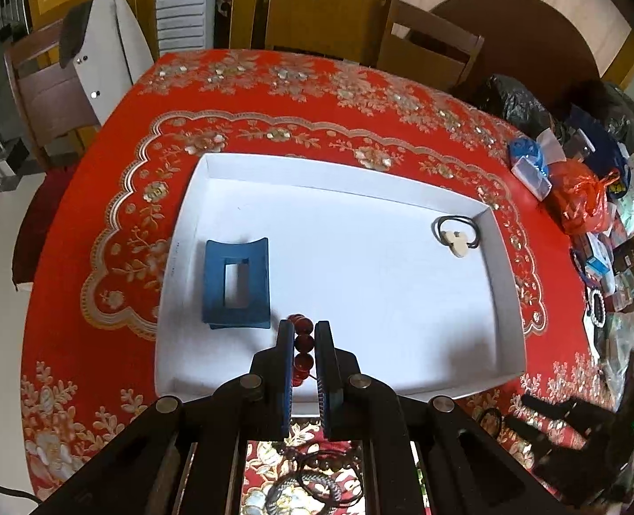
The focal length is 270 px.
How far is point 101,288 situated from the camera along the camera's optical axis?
0.178 meters

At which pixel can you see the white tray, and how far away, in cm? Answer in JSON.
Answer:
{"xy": [350, 189], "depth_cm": 27.3}

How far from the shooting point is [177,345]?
17.4 cm

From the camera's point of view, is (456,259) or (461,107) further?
(461,107)

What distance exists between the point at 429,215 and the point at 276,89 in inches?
10.97

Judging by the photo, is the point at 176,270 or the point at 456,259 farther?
the point at 456,259

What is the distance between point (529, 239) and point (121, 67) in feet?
3.175

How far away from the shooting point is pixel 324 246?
9.56 inches

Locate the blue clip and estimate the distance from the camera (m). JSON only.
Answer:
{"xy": [237, 284], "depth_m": 0.209}

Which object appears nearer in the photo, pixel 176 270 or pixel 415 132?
pixel 176 270

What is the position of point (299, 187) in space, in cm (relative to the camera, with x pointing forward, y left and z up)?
(26.6, 1.7, 7.0)

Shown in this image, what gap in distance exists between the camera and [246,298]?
0.673 feet

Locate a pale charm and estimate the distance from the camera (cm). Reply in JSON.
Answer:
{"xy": [458, 237], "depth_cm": 28.3}

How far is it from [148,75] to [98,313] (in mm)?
402

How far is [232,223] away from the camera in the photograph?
0.232 meters

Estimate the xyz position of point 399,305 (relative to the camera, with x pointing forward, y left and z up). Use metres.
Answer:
(0.236, -0.075, -0.043)

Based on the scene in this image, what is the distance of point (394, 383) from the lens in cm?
20.4

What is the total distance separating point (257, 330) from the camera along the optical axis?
198mm

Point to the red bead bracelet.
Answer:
(304, 345)

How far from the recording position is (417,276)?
0.254m

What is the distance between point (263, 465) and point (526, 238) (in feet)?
1.524
